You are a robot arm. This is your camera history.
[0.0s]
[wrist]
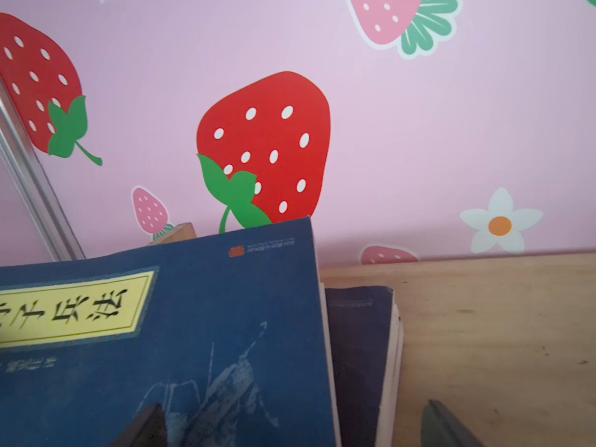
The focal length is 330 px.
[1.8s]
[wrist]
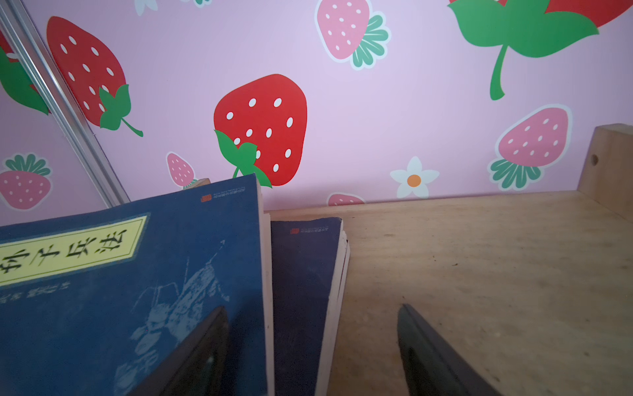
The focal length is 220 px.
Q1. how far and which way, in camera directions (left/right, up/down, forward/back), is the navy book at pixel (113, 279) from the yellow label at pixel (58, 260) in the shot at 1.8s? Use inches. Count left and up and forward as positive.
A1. -2.0, -0.2, -0.6

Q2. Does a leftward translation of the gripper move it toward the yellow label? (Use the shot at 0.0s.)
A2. Yes

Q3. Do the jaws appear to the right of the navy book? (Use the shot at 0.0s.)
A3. Yes

